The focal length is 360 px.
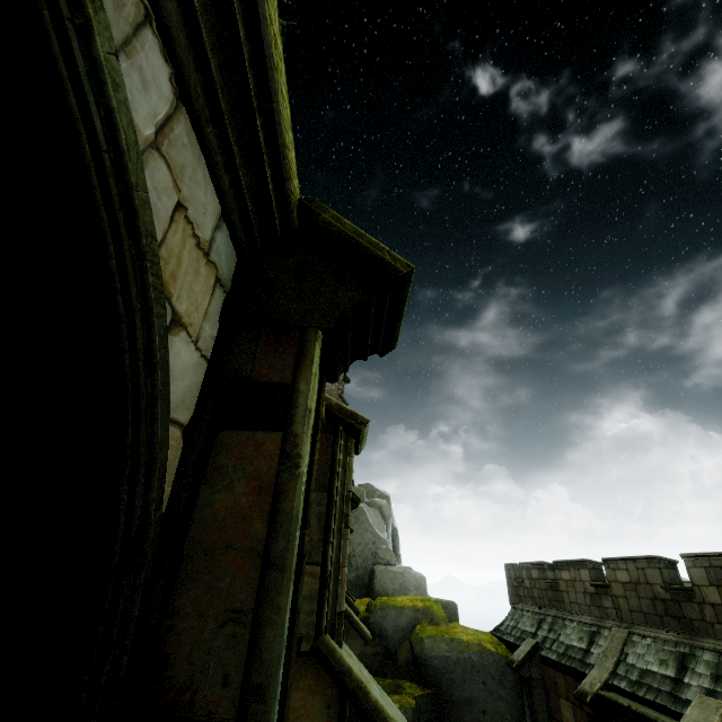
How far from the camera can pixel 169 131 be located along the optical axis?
3.53 feet

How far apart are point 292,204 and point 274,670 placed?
1.74 m

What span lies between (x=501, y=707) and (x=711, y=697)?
10987 millimetres

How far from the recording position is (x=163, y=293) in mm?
1025

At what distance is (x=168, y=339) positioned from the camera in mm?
1145

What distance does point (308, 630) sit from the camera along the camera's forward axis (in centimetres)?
333

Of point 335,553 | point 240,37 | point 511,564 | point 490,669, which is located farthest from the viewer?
point 511,564

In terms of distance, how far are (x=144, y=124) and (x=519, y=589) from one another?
2439 cm

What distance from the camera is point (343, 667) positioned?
10.3 feet

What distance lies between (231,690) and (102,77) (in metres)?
1.44

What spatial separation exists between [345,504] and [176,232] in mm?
3533

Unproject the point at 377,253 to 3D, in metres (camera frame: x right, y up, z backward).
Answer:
(0.07, 0.49, -1.65)

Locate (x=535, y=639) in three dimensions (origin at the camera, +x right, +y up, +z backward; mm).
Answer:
(7631, -12175, -15805)

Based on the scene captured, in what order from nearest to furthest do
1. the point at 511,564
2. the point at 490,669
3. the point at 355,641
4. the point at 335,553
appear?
the point at 335,553 → the point at 355,641 → the point at 490,669 → the point at 511,564

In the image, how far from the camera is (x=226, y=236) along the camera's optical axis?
5.12 feet

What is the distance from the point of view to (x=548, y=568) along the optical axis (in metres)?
17.3

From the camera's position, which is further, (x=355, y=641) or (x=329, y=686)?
(x=355, y=641)

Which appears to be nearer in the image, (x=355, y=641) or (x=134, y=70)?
(x=134, y=70)

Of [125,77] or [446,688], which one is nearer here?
[125,77]

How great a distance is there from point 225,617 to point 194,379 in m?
0.77

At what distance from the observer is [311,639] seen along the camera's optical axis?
10.8 feet

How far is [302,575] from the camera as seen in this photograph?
1468mm

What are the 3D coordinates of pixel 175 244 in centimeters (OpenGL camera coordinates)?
(-59, 37, -115)
